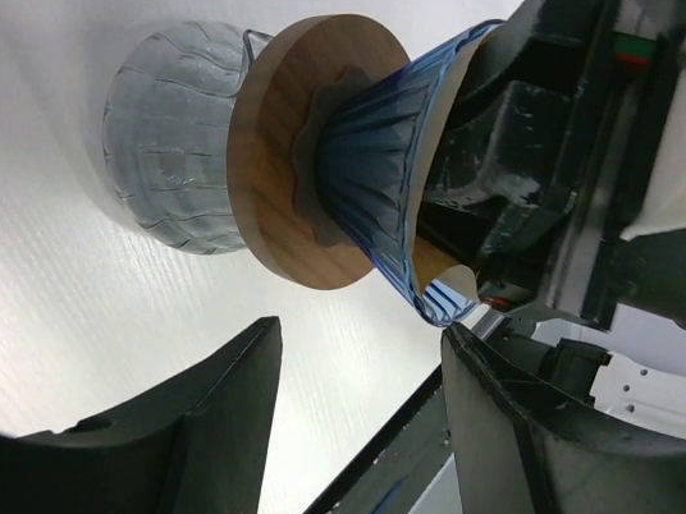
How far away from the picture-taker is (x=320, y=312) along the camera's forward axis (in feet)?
1.178

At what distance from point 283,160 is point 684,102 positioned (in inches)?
4.21

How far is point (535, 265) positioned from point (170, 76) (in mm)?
162

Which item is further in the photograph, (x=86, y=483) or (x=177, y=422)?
(x=177, y=422)

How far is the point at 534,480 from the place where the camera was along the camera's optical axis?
6.5cm

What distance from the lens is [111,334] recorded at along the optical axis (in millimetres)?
247

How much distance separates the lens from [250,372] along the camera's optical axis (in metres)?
0.107

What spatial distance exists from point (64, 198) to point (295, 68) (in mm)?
128

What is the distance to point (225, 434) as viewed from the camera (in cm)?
9.0

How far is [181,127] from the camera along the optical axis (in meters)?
0.202

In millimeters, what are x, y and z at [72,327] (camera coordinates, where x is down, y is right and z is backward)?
(33, -125, -232)

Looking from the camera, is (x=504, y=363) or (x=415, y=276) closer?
(x=504, y=363)

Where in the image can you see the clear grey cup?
(164, 152)

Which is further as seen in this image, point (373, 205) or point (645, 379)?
point (645, 379)

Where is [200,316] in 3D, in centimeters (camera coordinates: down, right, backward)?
(3.4, -8.1, -28.4)

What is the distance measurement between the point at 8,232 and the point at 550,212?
0.207 m

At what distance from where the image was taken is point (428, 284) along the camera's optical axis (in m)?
0.141

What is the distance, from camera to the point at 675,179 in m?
0.080
